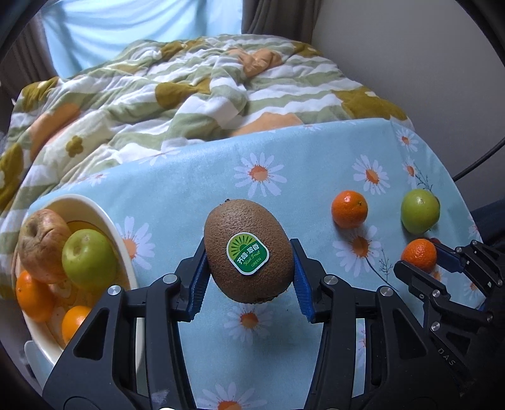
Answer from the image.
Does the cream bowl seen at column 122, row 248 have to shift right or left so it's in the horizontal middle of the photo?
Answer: right
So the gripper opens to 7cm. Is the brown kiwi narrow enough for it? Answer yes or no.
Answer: Yes
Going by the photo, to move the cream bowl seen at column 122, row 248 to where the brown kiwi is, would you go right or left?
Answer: right
